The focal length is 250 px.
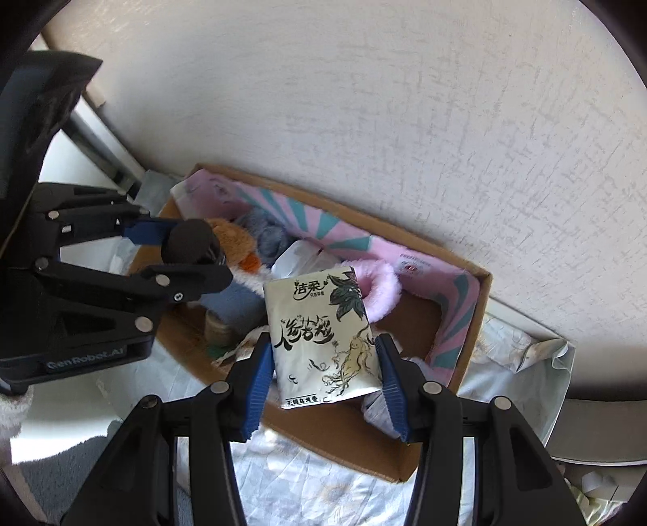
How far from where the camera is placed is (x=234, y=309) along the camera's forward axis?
0.715 feet

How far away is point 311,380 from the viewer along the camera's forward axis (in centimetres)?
10.6

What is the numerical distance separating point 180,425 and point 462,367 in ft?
0.527

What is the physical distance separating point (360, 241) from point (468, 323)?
11.0 centimetres

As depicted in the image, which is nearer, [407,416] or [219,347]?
[407,416]

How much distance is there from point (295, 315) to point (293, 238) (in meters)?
0.149

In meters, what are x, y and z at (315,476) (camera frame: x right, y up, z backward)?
(-0.009, -0.222, -0.202)

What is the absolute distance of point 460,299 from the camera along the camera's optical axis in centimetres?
18.6

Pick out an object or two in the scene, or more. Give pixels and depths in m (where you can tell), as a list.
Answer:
- pink fluffy ring [382, 291]
- white tissue pack [319, 323]: 0.117 m
- open cardboard box [483, 300]: 0.151 m
- pale floral cloth [324, 477]: 0.201 m

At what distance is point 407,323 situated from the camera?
0.786 ft

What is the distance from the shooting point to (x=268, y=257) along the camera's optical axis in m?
0.245

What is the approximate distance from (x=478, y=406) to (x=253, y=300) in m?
0.199

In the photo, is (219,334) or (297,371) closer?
(297,371)

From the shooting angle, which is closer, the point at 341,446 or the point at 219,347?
the point at 341,446

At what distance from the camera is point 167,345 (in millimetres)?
181

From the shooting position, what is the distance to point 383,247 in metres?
0.198

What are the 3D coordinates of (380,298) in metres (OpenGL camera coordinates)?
(0.044, -0.021, -0.190)

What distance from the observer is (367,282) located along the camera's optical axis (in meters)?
0.199
